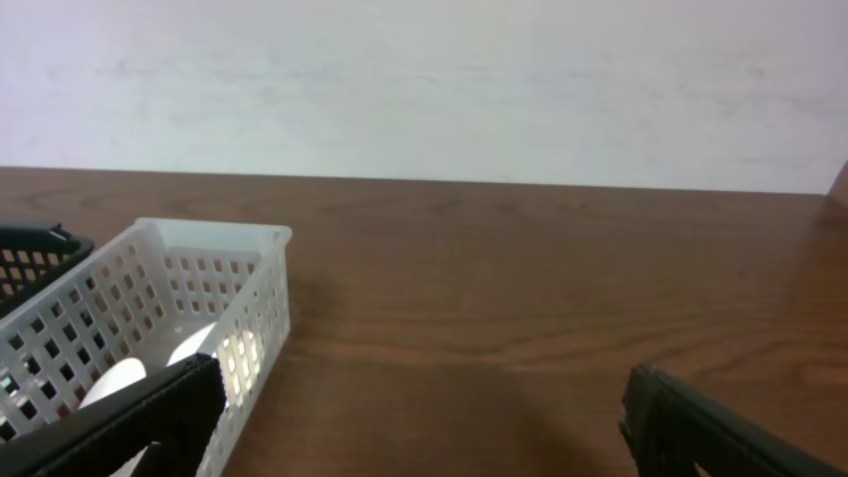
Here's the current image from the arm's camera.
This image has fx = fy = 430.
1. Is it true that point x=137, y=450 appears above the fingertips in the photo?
no
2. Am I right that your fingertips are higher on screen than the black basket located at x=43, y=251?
no
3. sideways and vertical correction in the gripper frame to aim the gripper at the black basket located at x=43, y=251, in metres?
left 0.274 m; down 0.066 m
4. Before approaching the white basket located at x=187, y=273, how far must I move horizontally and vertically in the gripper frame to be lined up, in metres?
left 0.182 m; down 0.093 m
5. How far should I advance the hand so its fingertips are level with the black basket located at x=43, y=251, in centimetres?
20.2 cm
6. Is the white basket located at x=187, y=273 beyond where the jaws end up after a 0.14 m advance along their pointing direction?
yes
